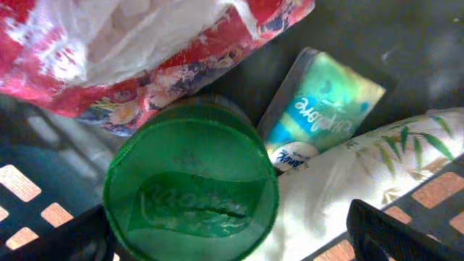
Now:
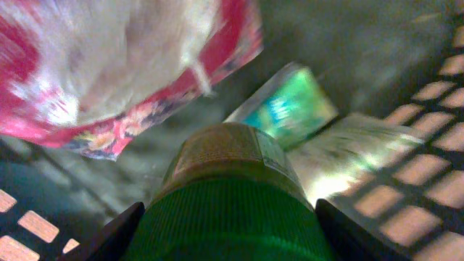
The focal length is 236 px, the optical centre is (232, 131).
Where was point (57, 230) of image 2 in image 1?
hidden
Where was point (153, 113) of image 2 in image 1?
[182, 80]
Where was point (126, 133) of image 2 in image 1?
[151, 104]
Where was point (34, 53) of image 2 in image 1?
out of view
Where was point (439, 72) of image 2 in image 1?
out of view
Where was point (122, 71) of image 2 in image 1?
[142, 10]
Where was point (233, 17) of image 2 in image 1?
out of view
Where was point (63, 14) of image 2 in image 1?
out of view
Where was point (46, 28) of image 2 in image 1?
out of view
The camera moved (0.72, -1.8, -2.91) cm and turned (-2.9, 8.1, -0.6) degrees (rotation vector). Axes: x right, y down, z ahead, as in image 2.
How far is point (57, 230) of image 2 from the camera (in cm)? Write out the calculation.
Match in image 1: hidden, so can't triangulate
Depth by eye: about 17.0 cm
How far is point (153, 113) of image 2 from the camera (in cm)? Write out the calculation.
Match in image 1: (182, 80)
Lens distortion: small
Without the rotation = (182, 80) rotated by (2.9, -8.1, 0.6) degrees = (146, 64)
Parallax in y = 64 - 113 = -49 px
Pixels from centre = 64 - 131 = -67 px
Depth = (focal length * move down - pixels from centre * move ahead) / parallax = (236 * (-1.8) - (-67) * (-2.91)) / (-49) = (-424.8 - 194.97) / (-49) = -619.77 / (-49) = 12.6 cm
